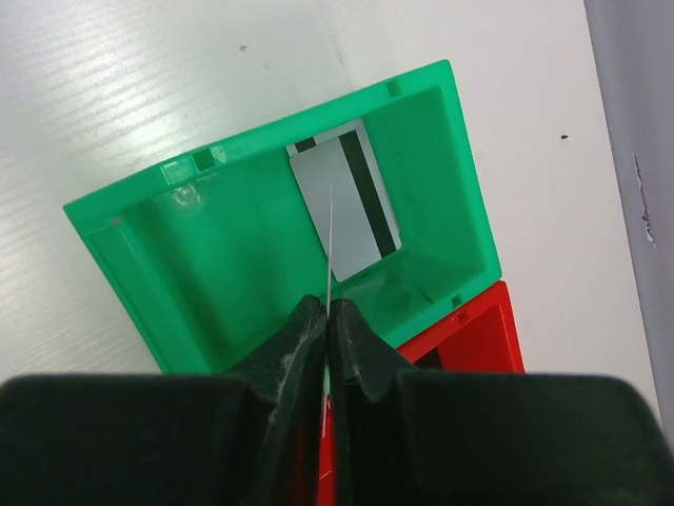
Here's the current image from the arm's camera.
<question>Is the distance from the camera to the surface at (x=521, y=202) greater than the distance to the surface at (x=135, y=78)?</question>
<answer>yes</answer>
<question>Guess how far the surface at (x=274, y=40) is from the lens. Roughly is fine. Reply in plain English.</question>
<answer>Somewhere near 23 centimetres.</answer>
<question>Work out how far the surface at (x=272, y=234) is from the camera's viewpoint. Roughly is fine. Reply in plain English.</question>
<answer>It's 25 centimetres away.</answer>
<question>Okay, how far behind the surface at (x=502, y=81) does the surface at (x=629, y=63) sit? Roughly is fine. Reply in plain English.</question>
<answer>I'd say 5 centimetres.</answer>
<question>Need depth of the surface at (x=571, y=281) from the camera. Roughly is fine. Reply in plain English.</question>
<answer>39 centimetres.</answer>
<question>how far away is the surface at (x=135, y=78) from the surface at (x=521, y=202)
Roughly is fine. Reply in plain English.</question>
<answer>I get 29 centimetres.</answer>
